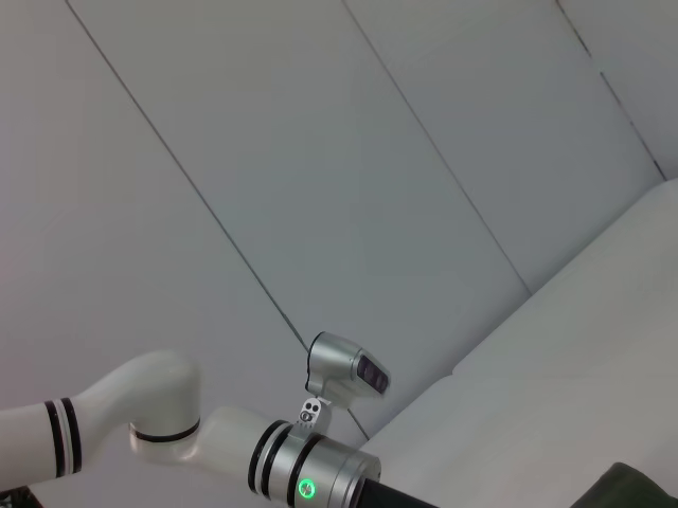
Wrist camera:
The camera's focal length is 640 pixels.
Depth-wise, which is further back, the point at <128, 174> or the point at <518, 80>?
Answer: the point at <518, 80>
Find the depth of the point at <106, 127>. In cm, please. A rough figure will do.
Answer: 91cm
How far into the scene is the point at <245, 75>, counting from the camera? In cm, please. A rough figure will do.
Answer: 100cm
